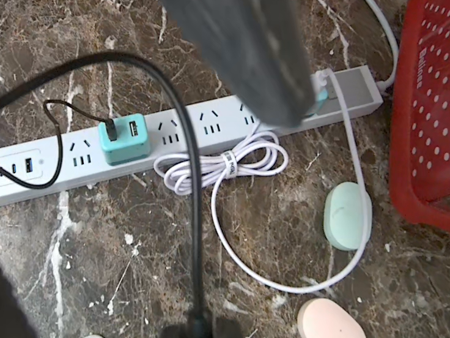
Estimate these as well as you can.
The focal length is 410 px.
The teal charger at pixel 123,139: how wide? No need to be exact. -> 40 mm
